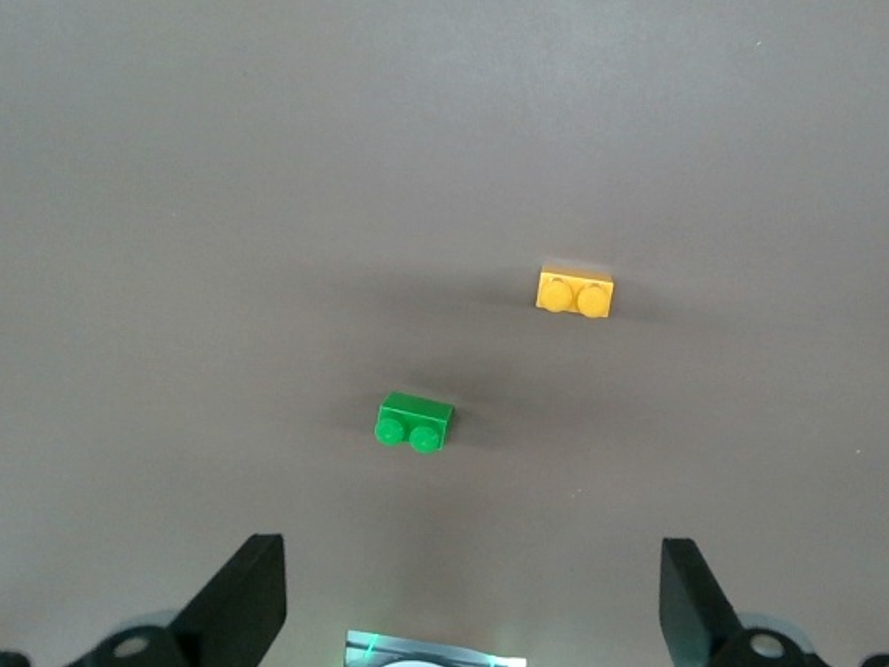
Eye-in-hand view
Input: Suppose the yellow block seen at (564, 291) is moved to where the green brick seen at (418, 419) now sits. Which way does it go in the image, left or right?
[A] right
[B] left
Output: [B] left
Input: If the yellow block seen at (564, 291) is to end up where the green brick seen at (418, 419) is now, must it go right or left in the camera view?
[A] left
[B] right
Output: [A] left
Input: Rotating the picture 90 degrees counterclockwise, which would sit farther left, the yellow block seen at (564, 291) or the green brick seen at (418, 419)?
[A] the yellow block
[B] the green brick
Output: [A] the yellow block
